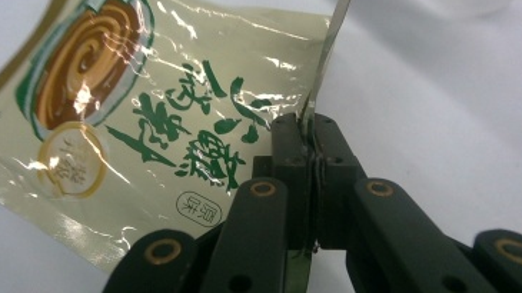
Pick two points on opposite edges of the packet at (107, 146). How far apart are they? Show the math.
True span ≈ 11.4 cm
Edges: (47, 232), (211, 2)
Apparent span = √((211 − 47)² + (232 − 2)²) = 282 px
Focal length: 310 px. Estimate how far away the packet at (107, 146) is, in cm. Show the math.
Depth = focal length × true span / apparent span = 310 × 11.4 / 282 = 12.5 cm
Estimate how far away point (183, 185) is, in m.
0.119
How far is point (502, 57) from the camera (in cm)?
14.3
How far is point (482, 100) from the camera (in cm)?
13.6
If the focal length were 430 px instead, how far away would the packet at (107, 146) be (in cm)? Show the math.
Depth = focal length × true span / apparent span = 430 × 11.4 / 282 = 17.4 cm
